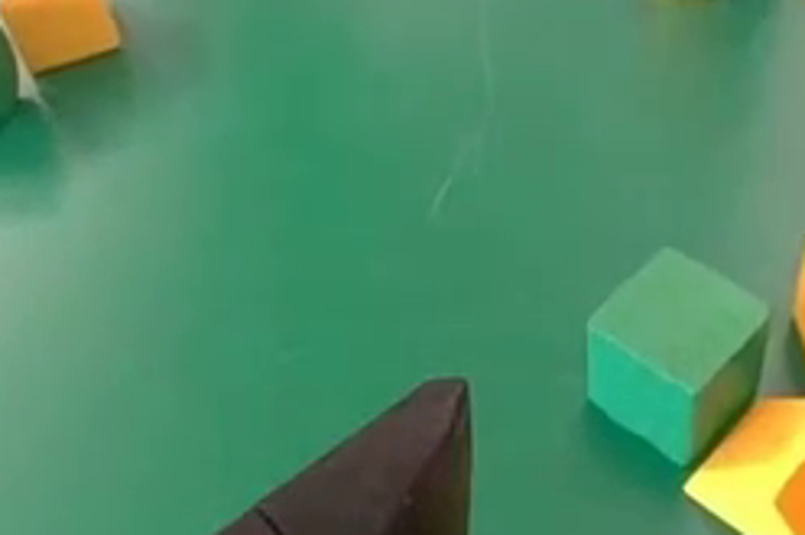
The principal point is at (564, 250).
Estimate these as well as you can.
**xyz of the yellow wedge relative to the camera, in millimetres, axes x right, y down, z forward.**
[42, 49, 217]

